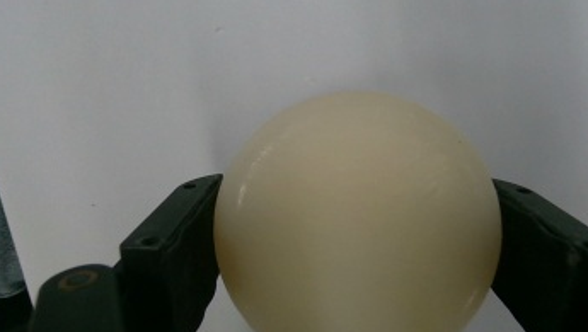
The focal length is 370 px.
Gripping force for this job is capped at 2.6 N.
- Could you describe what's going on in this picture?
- A smooth, rounded, cream-coloured object sits between two black gripper fingers, one on each side. Behind it is a plain, pale grey-white surface, and part of a dark object shows at the left edge.
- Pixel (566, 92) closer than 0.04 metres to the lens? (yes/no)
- no
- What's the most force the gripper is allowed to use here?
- The gripping force is capped at 2.6 N.
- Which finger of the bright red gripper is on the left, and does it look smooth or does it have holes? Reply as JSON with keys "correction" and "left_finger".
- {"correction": "The gripper is black, not bright red", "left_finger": "It has small round holes in it"}
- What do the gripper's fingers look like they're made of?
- They look like they're made of black plastic, though coated metal is possible.
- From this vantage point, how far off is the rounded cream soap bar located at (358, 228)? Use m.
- approx. 0.067 metres
